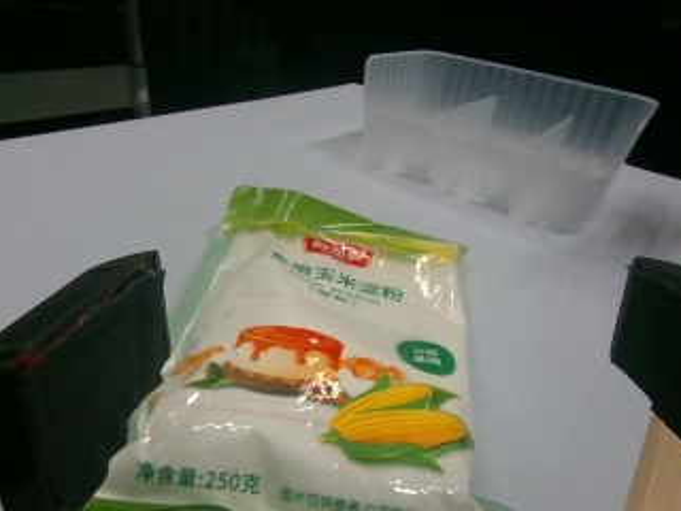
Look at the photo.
I need to know which is nearer the camera, the spot at pixel (250, 405) or the spot at pixel (528, 269).
A. the spot at pixel (528, 269) B. the spot at pixel (250, 405)
Answer:
B. the spot at pixel (250, 405)
From where this photo was taken, how far away is the pouch at (322, 373)?
A. 11.0 cm B. 16.6 cm C. 24.9 cm D. 37.5 cm
Answer:
B. 16.6 cm
In the actual world, the spot at pixel (528, 269) is how far from the pouch at (322, 373)?
A. 2.3 cm B. 9.8 cm C. 20.2 cm D. 4.8 cm
Answer:
C. 20.2 cm
